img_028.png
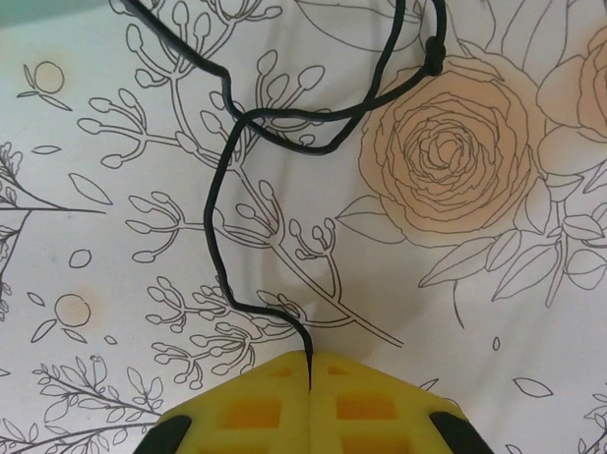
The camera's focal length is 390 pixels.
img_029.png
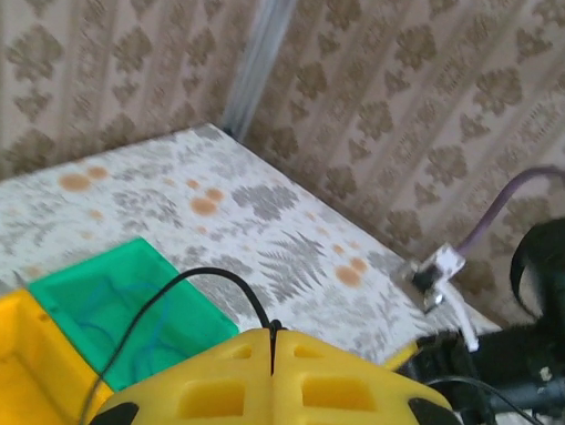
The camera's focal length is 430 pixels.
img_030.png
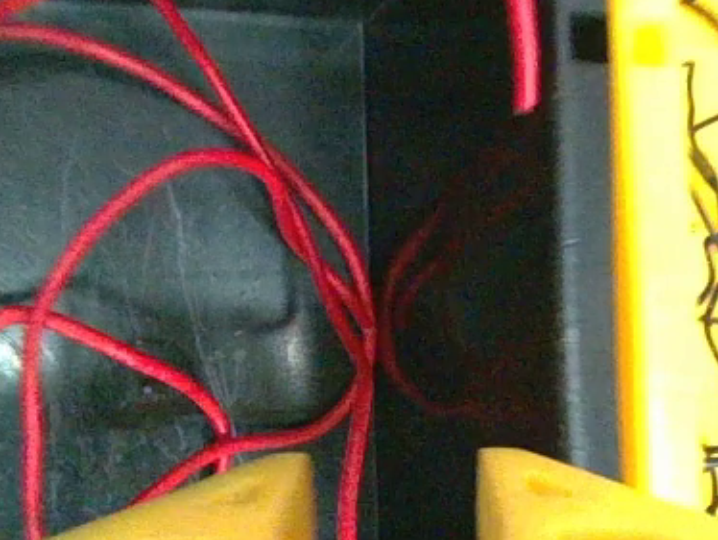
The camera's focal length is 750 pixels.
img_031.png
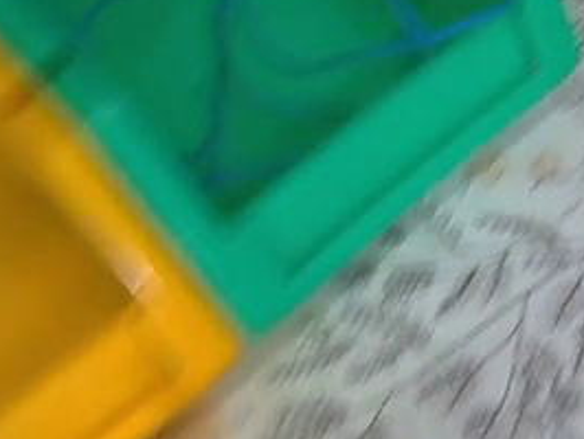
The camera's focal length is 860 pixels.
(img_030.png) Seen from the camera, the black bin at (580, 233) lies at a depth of 9.8 centimeters.
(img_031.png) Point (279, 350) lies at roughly 23.8 centimeters from the camera.
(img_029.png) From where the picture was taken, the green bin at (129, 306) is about 45.9 centimeters away.
